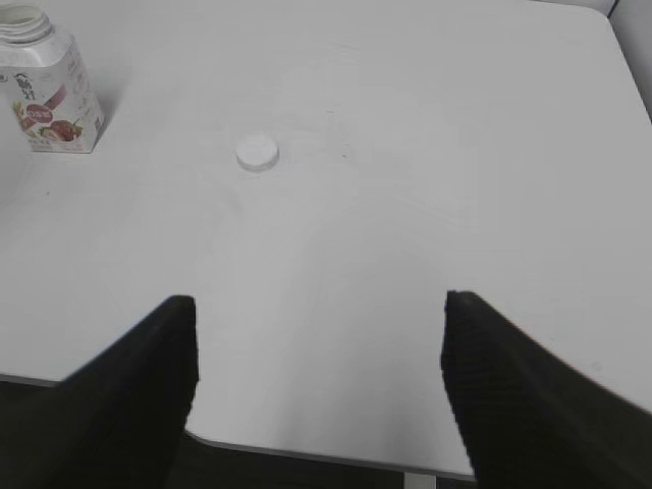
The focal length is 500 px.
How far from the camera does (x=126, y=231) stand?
0.415 m

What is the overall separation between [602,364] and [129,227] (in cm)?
38.3

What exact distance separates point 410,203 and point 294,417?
0.211 meters

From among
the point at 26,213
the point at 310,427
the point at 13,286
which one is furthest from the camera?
the point at 26,213

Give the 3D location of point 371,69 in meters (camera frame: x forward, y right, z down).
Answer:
(0.563, 0.048, -0.175)

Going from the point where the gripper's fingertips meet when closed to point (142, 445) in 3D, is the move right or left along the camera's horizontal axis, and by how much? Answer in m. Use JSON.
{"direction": "left", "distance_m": 0.031}

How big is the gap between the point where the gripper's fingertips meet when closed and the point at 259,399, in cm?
24.3

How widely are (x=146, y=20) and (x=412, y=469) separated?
0.548 meters

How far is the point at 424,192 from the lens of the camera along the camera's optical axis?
1.510 feet

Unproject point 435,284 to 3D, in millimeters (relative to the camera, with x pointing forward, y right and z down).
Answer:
(402, 86, 47)

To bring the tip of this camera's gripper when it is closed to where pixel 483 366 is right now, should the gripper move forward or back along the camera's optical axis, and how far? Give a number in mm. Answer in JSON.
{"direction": "back", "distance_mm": 24}

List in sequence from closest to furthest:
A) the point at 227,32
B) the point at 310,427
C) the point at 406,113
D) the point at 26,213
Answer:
the point at 310,427
the point at 26,213
the point at 406,113
the point at 227,32

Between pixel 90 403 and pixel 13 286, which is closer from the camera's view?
pixel 90 403

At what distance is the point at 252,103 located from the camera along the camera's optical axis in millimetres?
518

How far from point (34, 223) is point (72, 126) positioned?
0.293 feet

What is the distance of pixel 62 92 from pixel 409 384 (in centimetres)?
35.7

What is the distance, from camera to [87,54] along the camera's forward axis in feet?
1.799

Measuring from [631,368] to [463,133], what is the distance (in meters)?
0.256

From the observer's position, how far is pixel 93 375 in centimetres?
8.3

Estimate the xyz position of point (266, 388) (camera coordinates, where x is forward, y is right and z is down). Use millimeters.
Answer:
(346, -43, 112)

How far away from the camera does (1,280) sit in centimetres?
38.2

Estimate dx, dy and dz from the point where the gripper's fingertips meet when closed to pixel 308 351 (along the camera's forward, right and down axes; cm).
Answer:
(24.2, -1.4, 6.6)

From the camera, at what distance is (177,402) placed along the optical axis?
0.105m

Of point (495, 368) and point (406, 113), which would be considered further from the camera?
point (406, 113)

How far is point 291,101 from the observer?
52.4 cm

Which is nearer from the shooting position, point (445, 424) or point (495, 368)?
point (495, 368)

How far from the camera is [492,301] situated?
39.6cm
